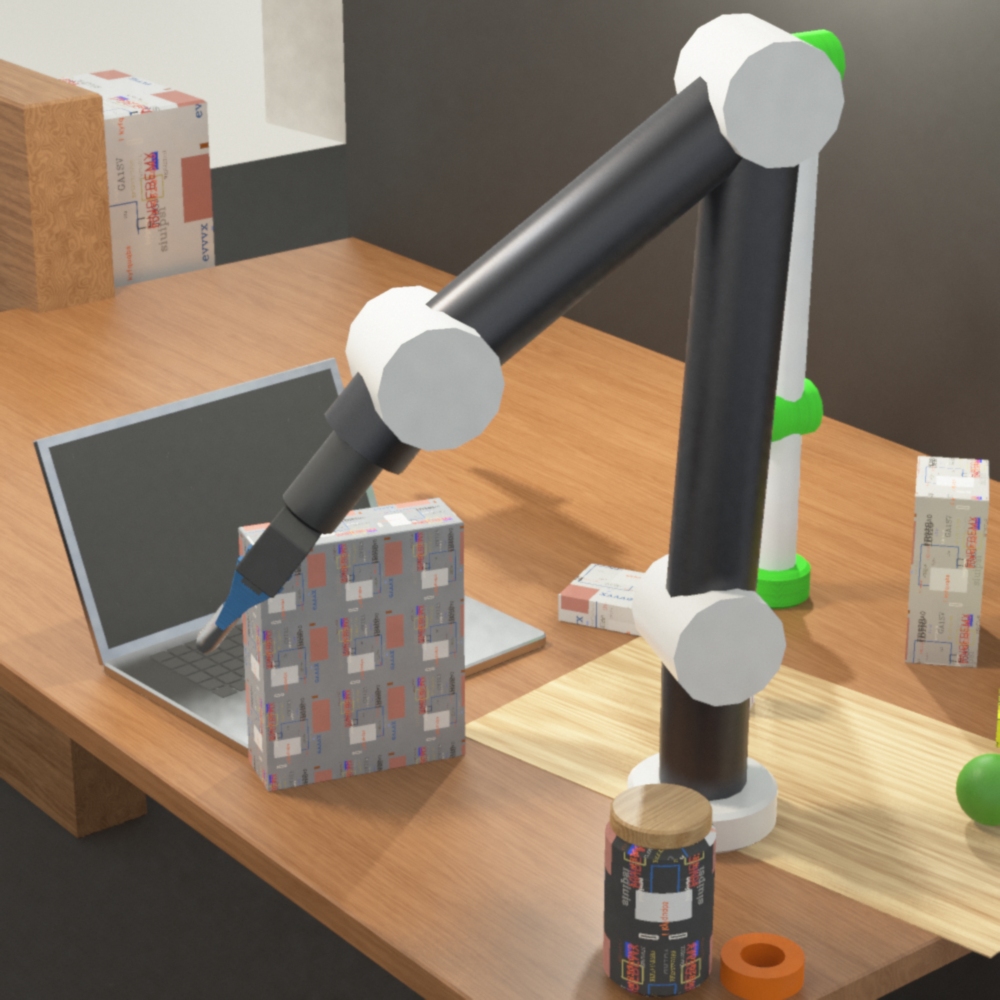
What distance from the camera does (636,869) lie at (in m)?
1.72

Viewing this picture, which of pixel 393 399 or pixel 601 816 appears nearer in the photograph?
pixel 393 399

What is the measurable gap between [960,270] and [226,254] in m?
3.72

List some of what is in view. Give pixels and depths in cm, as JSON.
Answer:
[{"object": "box", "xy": [947, 561], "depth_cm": 221.9}]

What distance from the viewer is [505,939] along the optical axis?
1835 mm

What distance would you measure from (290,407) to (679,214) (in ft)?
2.35

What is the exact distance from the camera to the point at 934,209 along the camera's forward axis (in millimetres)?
2651

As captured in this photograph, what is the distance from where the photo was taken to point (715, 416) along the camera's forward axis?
183.8 centimetres

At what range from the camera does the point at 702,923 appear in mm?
1750

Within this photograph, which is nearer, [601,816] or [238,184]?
[601,816]

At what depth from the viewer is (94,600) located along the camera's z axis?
2241mm

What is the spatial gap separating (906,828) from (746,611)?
0.24m

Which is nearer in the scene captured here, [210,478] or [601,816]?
[601,816]

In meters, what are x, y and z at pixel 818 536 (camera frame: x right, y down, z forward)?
(0.322, 0.037, 2.534)

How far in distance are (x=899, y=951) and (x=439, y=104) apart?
5.733 ft

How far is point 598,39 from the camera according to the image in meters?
3.02

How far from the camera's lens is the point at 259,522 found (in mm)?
2358

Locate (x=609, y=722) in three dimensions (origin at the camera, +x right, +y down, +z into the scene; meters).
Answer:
(0.094, 0.191, 2.153)
